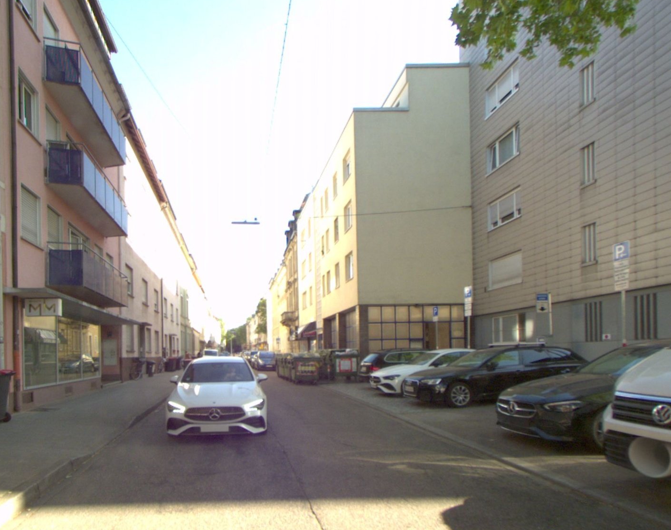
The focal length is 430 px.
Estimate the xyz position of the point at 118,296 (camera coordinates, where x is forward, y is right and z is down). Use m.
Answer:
(14.03, -7.57, 0.95)

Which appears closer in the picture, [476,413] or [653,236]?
[476,413]

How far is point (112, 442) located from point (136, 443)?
475 mm

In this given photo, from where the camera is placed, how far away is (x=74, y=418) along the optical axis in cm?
845

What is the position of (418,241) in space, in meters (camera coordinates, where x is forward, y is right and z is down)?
(24.37, 3.96, -1.00)

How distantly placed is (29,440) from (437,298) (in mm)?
20557

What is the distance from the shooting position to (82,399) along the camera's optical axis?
11.7 metres

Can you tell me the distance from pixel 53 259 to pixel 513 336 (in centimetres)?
1908

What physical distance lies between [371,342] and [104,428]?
54.8ft

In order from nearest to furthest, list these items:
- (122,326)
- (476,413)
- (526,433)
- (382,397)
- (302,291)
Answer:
(526,433)
(476,413)
(382,397)
(122,326)
(302,291)

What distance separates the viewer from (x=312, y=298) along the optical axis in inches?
1437

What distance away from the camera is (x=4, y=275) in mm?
8232

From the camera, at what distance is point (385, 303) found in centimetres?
2336

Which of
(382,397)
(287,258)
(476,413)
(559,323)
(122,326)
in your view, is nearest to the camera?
(476,413)

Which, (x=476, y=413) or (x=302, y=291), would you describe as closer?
(x=476, y=413)

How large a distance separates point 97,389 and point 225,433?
9844 millimetres

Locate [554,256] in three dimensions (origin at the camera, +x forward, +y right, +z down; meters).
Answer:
(19.30, 8.07, -0.09)

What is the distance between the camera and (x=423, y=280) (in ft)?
78.9

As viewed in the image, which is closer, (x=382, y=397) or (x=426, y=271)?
(x=382, y=397)

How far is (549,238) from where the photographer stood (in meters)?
19.7

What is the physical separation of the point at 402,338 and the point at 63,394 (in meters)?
17.0

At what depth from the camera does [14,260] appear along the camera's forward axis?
8.74 m

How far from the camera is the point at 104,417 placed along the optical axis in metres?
8.72
